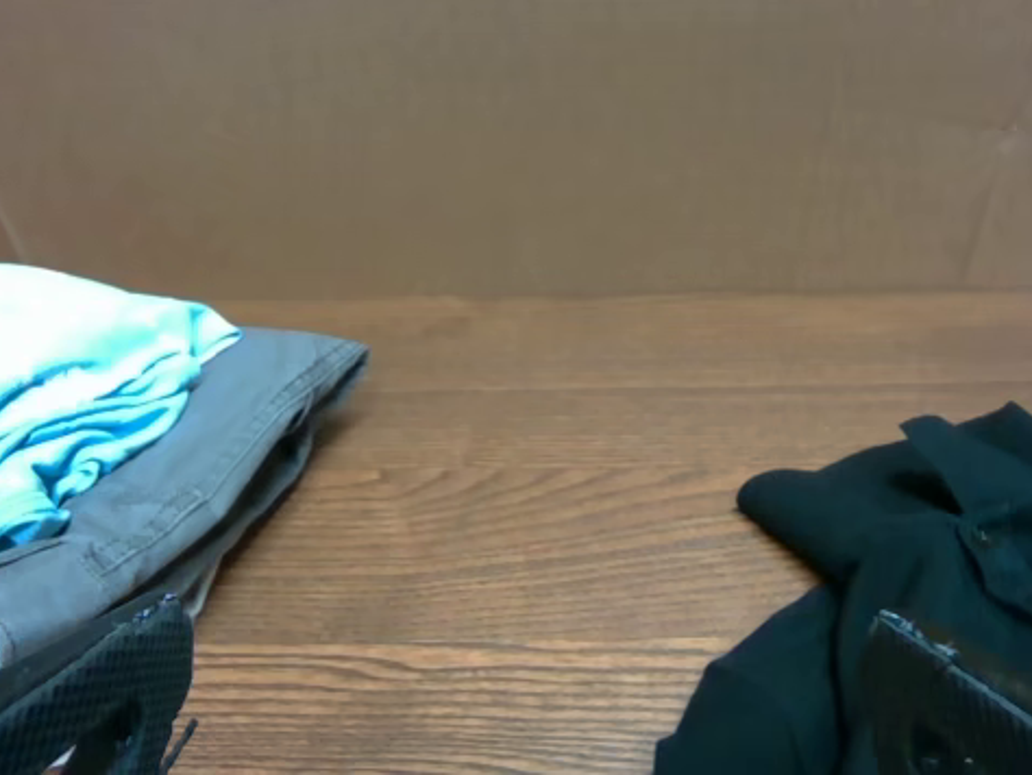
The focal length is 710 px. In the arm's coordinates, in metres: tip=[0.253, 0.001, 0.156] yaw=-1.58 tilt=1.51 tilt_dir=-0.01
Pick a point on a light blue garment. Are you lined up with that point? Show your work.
Light blue garment: pixel (14, 379)
Spot straight below the gripper: below the picture
Gap right in the picture: about -0.228 m
Gap up in the picture: about 0.201 m
Picture right, in the arm's axes = (cos(yaw), sin(yaw)) = (cos(-1.58), sin(-1.58)) = (-0.009, -1.000)
Picture up, in the arm's axes = (-sin(yaw), cos(yaw)) = (1.000, -0.009)
Move = gap right * picture right + gap up * picture up = -0.228 * (-0.009, -1.000) + 0.201 * (1.000, -0.009) = (0.203, 0.226) m
New position = tip + move = (0.253, 0.001) + (0.203, 0.226) = (0.456, 0.227) m
Length of the move = sqrt(0.203^2 + 0.226^2) = 0.304 m
Lined up (within 0.02 m)? 0.304 >= 0.02, so no
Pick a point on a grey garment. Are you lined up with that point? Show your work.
Grey garment: pixel (192, 490)
Spot straight below the gripper: below the picture
Gap right in the picture: about -0.145 m
Gap up in the picture: about 0.171 m
Picture right, in the arm's axes = (cos(yaw), sin(yaw)) = (cos(-1.58), sin(-1.58)) = (-0.009, -1.000)
Picture up, in the arm's axes = (-sin(yaw), cos(yaw)) = (1.000, -0.009)
Move = gap right * picture right + gap up * picture up = -0.145 * (-0.009, -1.000) + 0.171 * (1.000, -0.009) = (0.172, 0.143) m
New position = tip + move = (0.253, 0.001) + (0.172, 0.143) = (0.425, 0.144) m
Length of the move = sqrt(0.172^2 + 0.143^2) = 0.224 m
Lined up (within 0.02 m)? 0.224 >= 0.02, so no
